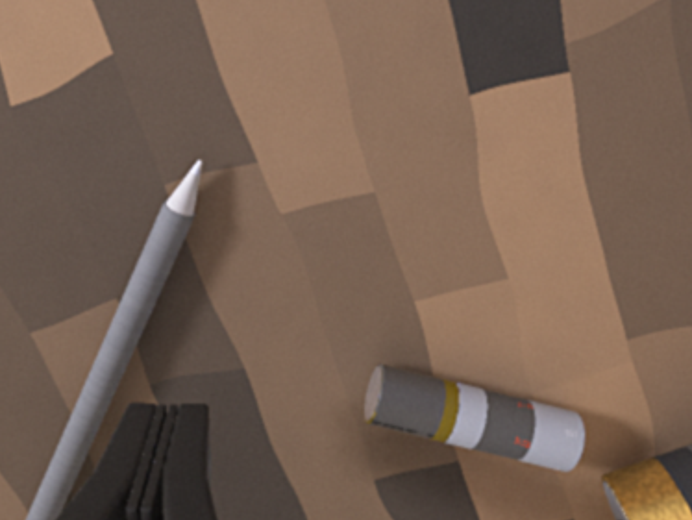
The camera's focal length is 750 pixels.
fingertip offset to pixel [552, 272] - 9 centimeters right, 2 centimeters up, 3 centimeters forward.
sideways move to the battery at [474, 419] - 7 centimeters right.
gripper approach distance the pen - 2 centimeters.
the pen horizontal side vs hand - Left.
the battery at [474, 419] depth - 17 centimeters.
